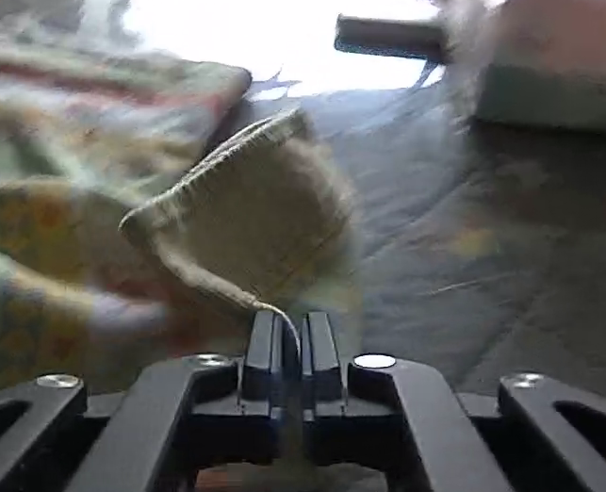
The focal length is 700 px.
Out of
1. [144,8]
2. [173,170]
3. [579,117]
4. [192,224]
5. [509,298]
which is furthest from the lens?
[144,8]

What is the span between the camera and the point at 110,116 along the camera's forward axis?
0.965 ft

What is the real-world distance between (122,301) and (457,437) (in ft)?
0.433

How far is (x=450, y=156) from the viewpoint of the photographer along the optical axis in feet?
0.954

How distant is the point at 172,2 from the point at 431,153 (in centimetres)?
19.9

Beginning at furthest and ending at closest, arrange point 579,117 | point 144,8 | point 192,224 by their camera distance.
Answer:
point 144,8 → point 579,117 → point 192,224

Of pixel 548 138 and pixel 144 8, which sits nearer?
pixel 548 138

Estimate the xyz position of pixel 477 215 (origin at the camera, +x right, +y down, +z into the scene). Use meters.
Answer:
(0.066, -0.011, 0.262)

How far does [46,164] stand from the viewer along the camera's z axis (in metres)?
0.264

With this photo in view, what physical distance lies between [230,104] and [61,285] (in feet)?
0.450

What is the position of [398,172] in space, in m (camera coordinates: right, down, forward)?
(0.038, -0.029, 0.280)

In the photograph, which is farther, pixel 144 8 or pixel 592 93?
pixel 144 8

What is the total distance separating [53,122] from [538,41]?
0.215 m

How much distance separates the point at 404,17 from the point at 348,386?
31.4 cm

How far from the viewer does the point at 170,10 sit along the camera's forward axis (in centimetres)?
38.6

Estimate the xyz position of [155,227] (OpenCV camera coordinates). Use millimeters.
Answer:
(-41, -5, 193)

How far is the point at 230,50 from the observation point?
35.2cm

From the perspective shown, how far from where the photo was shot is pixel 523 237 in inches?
9.99

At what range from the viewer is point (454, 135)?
1.002ft

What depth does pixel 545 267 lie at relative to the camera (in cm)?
24.2

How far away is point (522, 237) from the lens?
254 millimetres

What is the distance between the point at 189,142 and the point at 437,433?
0.720 ft

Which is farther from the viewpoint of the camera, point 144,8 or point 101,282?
point 144,8
